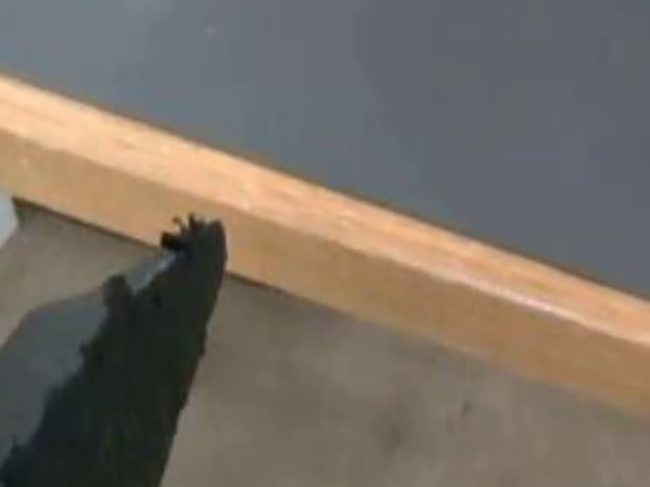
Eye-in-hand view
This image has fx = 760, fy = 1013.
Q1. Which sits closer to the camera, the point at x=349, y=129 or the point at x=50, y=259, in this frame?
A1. The point at x=349, y=129

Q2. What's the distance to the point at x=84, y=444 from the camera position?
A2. 92mm

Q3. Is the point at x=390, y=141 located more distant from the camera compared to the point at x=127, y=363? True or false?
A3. True

